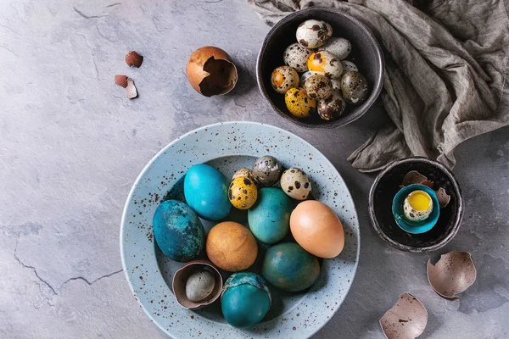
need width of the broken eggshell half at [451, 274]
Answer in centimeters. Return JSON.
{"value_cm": 4.5}
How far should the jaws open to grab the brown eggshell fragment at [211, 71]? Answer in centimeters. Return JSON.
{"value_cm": 4.6}
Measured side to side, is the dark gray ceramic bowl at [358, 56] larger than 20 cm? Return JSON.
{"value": false}
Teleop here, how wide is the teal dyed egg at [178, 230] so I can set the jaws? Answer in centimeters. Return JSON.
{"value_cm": 4.2}
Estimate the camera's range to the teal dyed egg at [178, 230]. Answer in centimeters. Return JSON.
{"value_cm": 64.6}
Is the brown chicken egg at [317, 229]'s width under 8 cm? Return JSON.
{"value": true}
